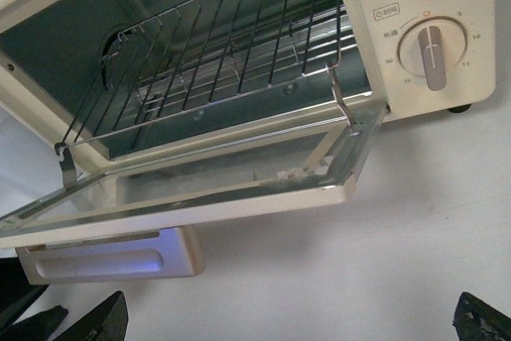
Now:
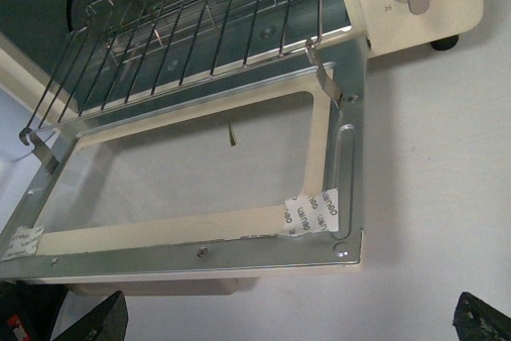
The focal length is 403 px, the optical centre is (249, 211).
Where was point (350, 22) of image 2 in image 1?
[370, 87]
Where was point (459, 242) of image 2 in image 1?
hidden
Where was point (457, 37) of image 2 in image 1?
[471, 104]
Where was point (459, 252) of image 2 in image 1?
hidden
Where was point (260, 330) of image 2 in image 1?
out of view
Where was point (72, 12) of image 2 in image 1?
[105, 66]
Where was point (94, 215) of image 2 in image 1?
hidden
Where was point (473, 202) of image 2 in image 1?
[490, 264]
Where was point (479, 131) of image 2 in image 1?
[494, 194]
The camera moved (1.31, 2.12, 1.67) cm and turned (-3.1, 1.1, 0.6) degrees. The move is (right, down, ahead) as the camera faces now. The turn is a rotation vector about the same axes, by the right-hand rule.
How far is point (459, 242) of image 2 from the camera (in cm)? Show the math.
Same point in image 1: hidden, so can't triangulate
Depth by eye ≈ 20.8 cm
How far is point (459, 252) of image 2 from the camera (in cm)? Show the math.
Same point in image 1: hidden, so can't triangulate
Depth by eye ≈ 20.5 cm
